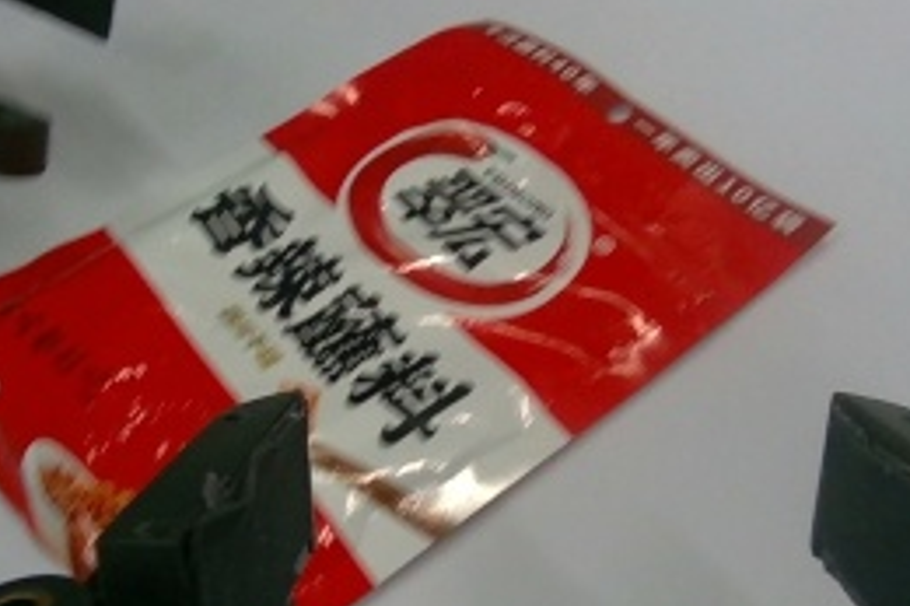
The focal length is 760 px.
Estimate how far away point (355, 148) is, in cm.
24.9
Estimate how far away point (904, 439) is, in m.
0.084
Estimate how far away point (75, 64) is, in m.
0.294
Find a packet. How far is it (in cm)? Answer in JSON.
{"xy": [477, 246], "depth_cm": 21.9}
